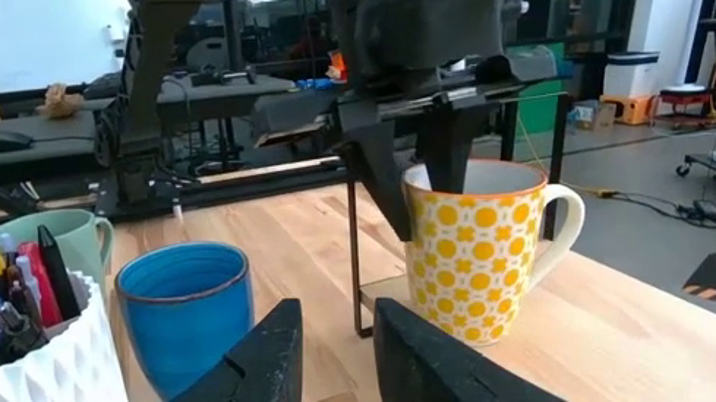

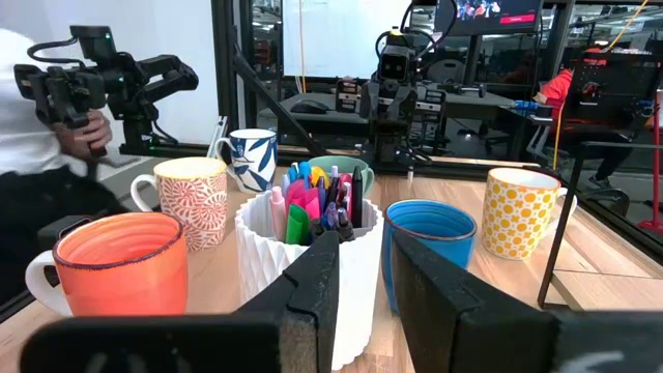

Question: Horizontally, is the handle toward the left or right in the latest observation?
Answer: left

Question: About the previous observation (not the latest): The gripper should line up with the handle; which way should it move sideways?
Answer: right

